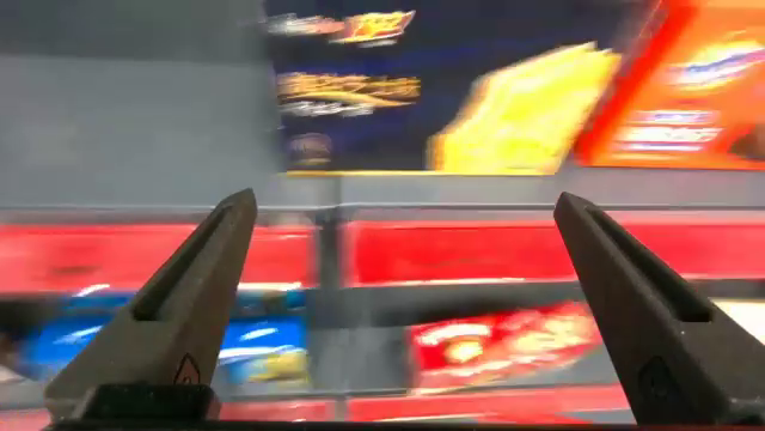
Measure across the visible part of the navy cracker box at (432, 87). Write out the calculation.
Real span: about 15.5 cm
Endpoints: (277, 87), (605, 87)
Span in the image = 605 - 277 = 328 px
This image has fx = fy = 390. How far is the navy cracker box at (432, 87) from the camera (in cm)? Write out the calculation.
Depth = focal length * real span / span in the image = 390 * 15.5 / 328 = 18.4 cm
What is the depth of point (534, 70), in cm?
17.7
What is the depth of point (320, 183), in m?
0.220
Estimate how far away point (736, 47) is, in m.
0.181
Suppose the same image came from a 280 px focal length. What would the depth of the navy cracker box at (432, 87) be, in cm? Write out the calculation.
Depth = focal length * real span / span in the image = 280 * 15.5 / 328 = 13.2 cm
